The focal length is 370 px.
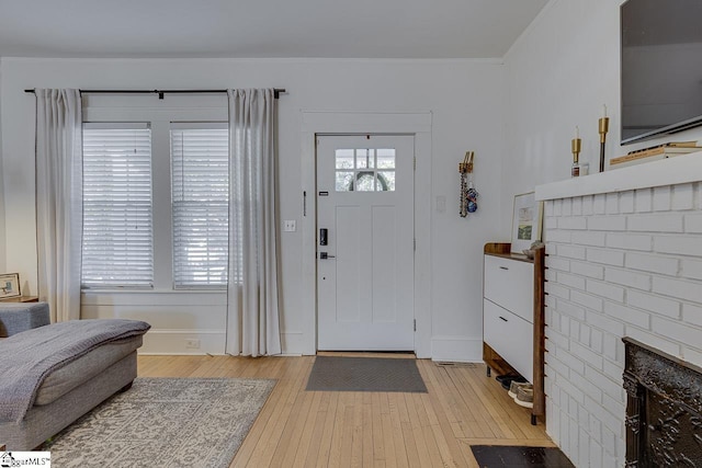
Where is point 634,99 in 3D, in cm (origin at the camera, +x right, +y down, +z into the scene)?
(126, -60, 162)

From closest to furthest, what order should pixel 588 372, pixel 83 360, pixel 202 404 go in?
pixel 588 372
pixel 83 360
pixel 202 404

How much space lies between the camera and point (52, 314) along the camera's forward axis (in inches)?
128

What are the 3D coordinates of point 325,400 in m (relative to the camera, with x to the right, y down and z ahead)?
(-0.18, 1.15, 2.51)

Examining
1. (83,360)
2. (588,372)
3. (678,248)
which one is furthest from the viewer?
(83,360)

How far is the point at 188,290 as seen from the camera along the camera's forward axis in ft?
11.0

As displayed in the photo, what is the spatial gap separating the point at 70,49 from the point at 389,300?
3518mm

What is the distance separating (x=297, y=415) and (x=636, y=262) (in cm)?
200

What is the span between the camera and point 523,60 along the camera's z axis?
288cm

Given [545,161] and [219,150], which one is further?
[219,150]

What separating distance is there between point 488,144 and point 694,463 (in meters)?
2.62

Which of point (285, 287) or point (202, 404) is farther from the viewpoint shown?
point (285, 287)

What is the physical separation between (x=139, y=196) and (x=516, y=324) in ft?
10.9

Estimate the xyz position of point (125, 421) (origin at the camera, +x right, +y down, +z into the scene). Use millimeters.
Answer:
(-1364, 1135, 2209)

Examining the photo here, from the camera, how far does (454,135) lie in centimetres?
327

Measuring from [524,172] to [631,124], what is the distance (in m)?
1.20

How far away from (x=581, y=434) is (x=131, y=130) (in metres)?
3.98

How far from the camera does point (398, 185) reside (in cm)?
332

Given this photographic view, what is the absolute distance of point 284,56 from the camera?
324 cm

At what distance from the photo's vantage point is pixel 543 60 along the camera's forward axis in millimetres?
2568

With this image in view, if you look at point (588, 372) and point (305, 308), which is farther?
point (305, 308)

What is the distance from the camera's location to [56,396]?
186cm

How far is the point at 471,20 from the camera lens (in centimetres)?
264
